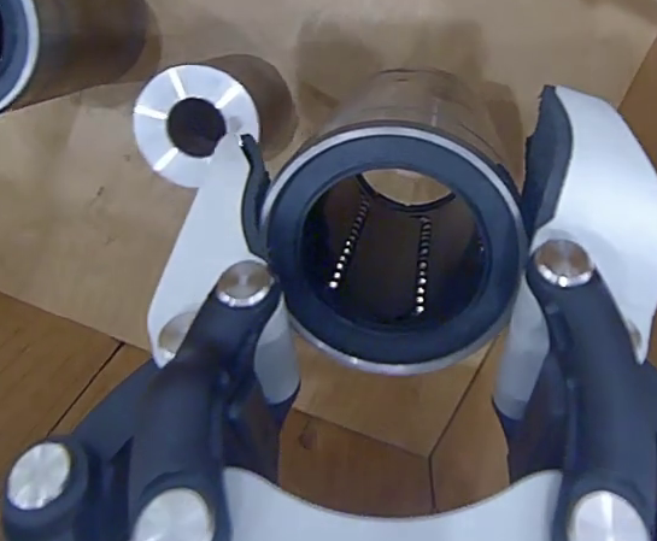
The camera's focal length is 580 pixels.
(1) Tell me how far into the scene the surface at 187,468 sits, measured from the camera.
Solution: Approximately 0.074 m.
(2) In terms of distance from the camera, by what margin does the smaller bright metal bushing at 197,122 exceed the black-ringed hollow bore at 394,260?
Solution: 0.051 m more distance.
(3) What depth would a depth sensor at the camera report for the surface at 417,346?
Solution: It's roughly 0.105 m from the lens.
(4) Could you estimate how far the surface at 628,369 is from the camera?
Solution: The depth is 0.075 m.
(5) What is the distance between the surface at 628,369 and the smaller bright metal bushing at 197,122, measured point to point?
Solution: Around 0.145 m, point to point.
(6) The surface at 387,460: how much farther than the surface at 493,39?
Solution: It's 0.072 m farther away.
